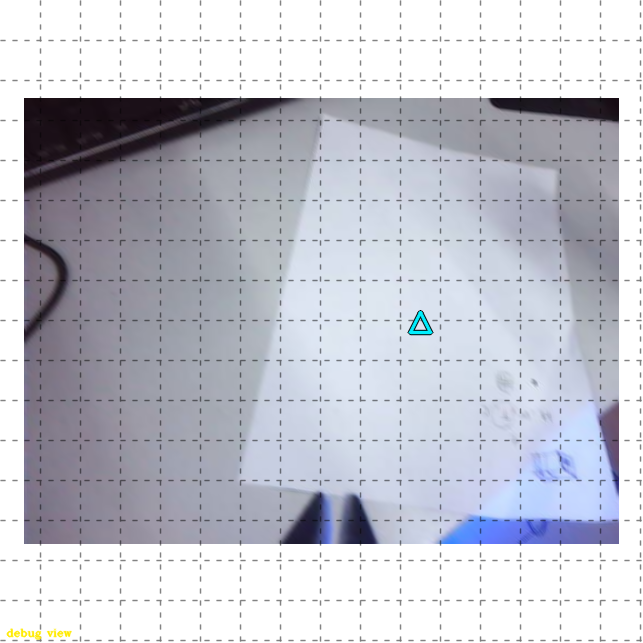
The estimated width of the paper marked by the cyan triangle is 8 inches.
